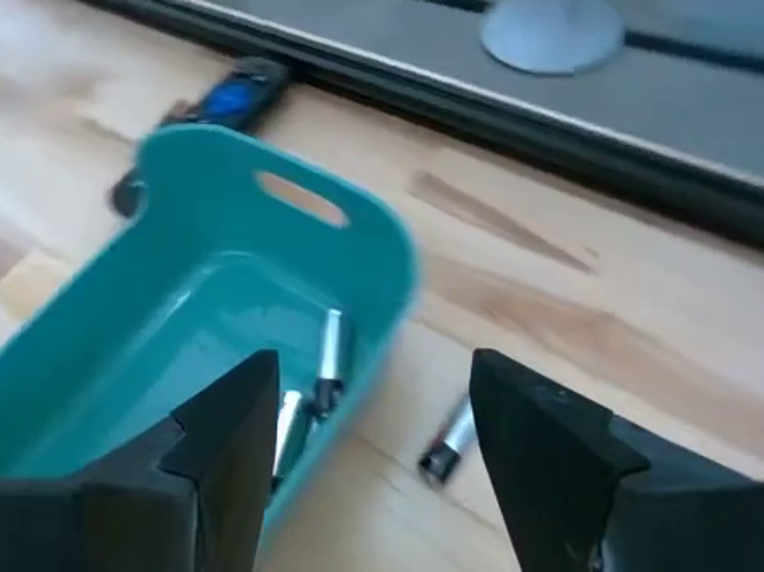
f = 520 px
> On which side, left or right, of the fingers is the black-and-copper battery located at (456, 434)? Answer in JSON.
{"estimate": "right"}
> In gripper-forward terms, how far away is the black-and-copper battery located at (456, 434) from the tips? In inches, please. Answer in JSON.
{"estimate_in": 3.4}
